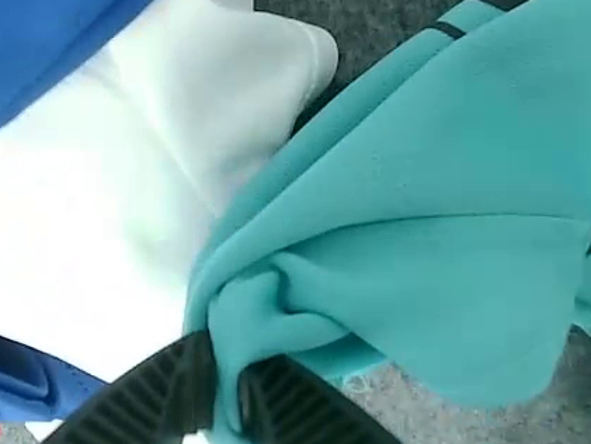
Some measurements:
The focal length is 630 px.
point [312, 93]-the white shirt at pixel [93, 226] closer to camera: the white shirt at pixel [93, 226]
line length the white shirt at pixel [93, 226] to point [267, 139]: 5 cm
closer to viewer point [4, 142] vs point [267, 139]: point [4, 142]
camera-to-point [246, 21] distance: 15 cm
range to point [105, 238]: 13 cm
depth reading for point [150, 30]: 13 cm
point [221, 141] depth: 14 cm
